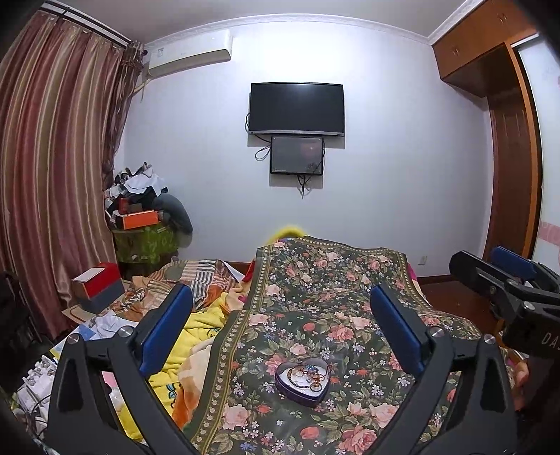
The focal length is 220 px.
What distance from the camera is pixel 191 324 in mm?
525

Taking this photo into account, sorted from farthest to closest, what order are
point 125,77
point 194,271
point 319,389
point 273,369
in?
point 125,77
point 194,271
point 273,369
point 319,389

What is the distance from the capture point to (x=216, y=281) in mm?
1103

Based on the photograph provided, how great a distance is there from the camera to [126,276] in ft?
4.90

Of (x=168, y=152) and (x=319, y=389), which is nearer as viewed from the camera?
(x=319, y=389)

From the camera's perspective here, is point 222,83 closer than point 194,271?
No

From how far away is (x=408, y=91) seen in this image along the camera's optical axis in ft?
4.56

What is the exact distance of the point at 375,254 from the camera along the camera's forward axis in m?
1.02

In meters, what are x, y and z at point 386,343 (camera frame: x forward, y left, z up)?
(0.401, -0.240, -0.263)

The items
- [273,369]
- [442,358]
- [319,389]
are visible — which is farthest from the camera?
[273,369]

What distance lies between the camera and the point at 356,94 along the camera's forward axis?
144.8 cm

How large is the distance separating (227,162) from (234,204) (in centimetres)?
34.1

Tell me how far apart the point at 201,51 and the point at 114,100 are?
0.92m

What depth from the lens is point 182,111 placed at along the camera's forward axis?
5.177ft

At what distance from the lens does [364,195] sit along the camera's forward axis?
163.1cm

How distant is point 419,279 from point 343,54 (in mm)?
2179

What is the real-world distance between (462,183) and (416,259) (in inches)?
35.28

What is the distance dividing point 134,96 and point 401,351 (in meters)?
2.56

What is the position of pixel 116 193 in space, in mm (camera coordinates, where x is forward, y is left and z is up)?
(1431, 1367, 282)

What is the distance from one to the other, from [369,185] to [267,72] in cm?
126.2

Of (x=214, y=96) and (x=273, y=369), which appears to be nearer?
(x=273, y=369)

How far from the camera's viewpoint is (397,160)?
5.060 ft

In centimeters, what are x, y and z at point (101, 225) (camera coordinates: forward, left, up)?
(128.6, 140.3, 0.8)
